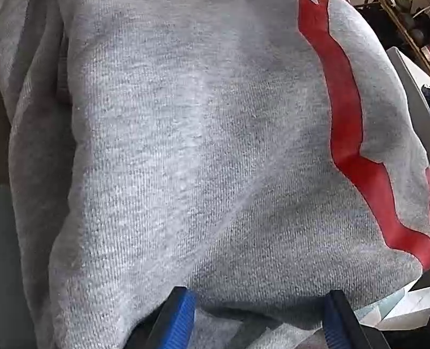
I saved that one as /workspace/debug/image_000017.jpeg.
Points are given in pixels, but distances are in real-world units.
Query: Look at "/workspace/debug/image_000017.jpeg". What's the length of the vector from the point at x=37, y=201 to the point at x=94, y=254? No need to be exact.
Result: 4 cm.
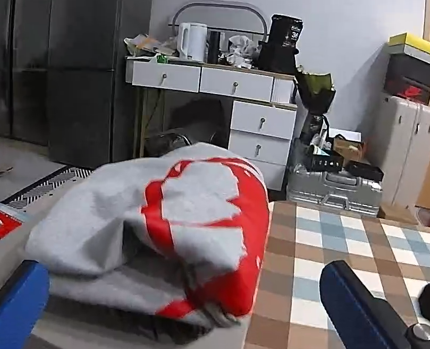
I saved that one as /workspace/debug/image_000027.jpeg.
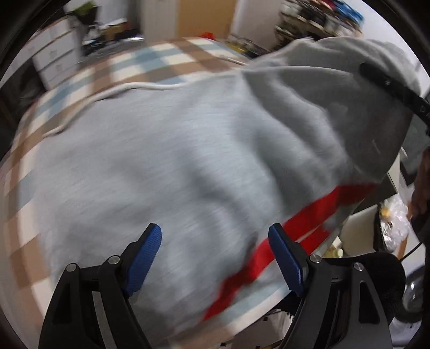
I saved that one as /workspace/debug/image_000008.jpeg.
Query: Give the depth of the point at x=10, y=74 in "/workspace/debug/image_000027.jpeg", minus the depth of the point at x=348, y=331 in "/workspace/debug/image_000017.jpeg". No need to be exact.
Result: 164 cm.
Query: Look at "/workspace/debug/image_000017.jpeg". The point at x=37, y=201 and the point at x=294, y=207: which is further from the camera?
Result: The point at x=294, y=207.
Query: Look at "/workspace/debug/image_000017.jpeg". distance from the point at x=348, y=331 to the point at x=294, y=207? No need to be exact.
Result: 5 cm.
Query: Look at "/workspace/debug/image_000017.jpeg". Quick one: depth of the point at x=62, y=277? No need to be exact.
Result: 8 cm.
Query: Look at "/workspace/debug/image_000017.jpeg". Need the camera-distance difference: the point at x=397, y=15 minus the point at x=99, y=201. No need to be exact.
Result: 125 cm.
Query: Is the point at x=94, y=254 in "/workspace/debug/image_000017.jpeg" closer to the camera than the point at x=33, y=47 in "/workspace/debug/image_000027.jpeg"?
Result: Yep.
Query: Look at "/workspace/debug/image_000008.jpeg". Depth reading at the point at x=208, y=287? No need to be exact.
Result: 11 cm.
